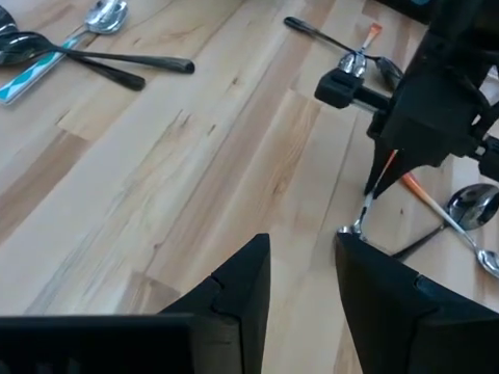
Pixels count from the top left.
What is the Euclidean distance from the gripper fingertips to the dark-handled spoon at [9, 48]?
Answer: 361 millimetres
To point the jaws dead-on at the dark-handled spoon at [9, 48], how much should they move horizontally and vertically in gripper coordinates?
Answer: left 257 millimetres, up 74 millimetres
